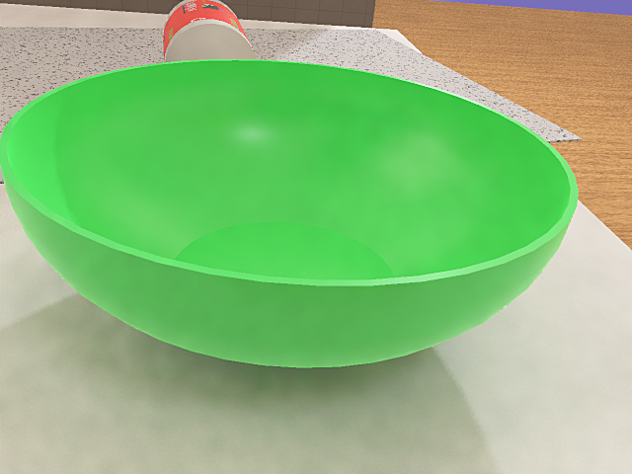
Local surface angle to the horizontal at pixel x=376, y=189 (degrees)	37
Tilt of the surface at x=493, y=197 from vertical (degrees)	36
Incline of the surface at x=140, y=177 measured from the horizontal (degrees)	44
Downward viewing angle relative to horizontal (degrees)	30
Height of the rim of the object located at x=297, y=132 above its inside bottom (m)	0.069
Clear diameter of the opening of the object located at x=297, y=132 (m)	0.212
